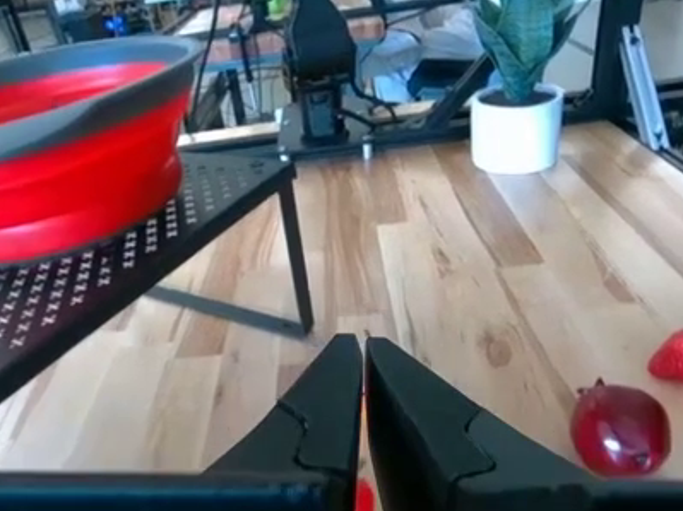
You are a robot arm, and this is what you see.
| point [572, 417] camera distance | 30.4 centimeters |
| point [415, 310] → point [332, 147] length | 35.0 centimeters |
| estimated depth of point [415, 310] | 43.7 centimeters |
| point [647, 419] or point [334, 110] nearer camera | point [647, 419] |
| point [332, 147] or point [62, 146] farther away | point [332, 147] |
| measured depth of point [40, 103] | 35.5 centimeters |
